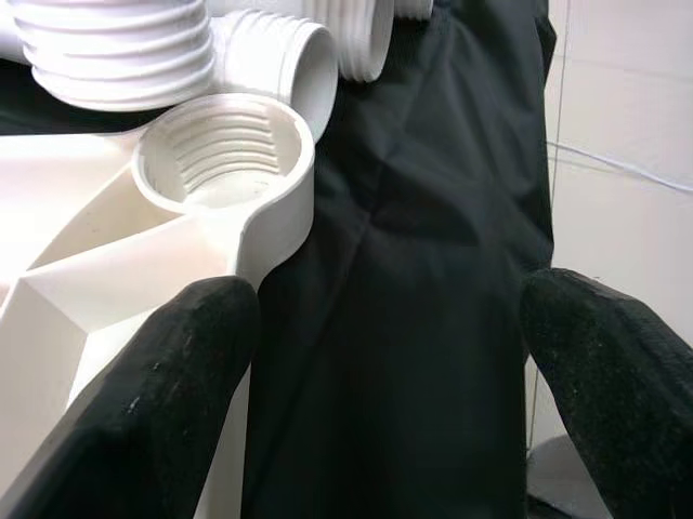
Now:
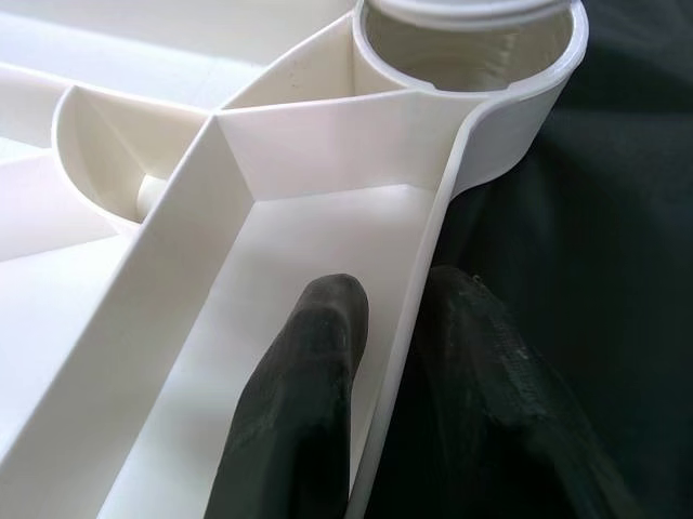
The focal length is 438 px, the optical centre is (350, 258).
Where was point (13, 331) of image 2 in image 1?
out of view
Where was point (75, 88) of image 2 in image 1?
out of view
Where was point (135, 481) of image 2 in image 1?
out of view
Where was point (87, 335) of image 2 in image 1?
out of view
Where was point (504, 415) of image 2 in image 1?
on the gripper
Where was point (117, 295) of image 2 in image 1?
out of view
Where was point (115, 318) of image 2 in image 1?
out of view
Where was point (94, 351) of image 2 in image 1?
out of view
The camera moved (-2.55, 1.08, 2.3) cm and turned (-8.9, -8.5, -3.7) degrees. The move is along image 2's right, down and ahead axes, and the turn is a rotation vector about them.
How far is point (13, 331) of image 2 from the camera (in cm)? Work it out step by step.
Match in image 1: out of view, so can't triangulate
Depth by eye ~ 13.3 cm
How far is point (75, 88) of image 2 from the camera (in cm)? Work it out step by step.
Match in image 1: out of view, so can't triangulate
Depth by eye ~ 13.4 cm
